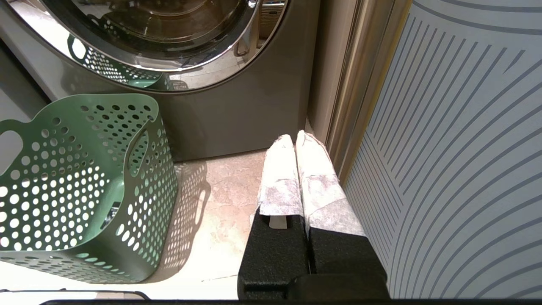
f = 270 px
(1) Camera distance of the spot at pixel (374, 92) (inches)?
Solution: about 14 inches
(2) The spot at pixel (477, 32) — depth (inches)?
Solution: about 8 inches
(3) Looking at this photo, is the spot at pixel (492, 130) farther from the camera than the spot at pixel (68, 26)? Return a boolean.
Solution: false
